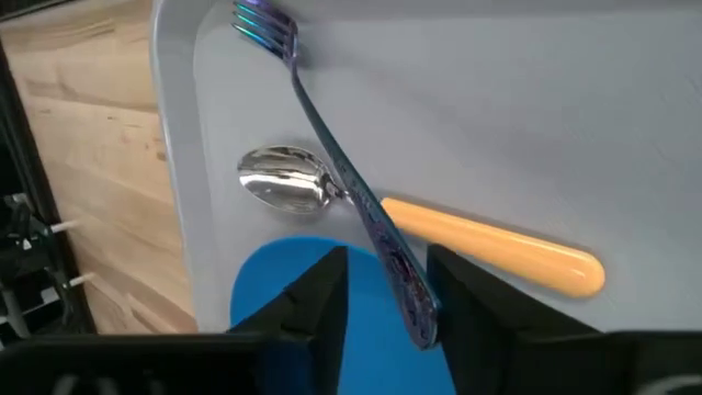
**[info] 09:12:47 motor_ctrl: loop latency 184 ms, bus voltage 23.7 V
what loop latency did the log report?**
184 ms

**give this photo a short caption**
cutlery in a grey tray

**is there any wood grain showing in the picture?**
yes, on the left

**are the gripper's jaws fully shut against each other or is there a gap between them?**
there's a gap between them

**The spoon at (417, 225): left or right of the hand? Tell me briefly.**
That's right.

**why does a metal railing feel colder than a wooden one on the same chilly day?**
metal conducts heat away from your hand much faster than wood does.

